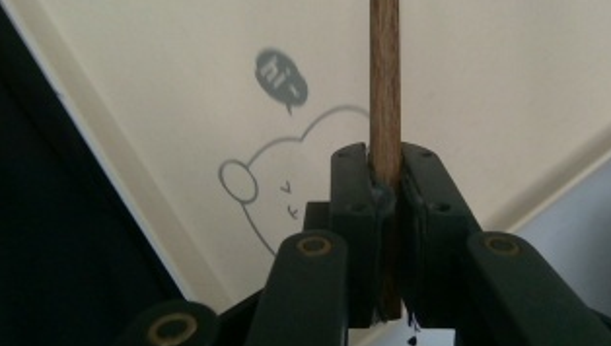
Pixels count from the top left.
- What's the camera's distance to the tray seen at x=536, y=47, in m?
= 0.179
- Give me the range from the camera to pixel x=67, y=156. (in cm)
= 24.4
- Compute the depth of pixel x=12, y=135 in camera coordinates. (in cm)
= 25.6
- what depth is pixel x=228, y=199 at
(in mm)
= 198
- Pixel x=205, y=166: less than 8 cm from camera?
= no
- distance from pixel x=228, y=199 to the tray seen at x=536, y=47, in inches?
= 6.1
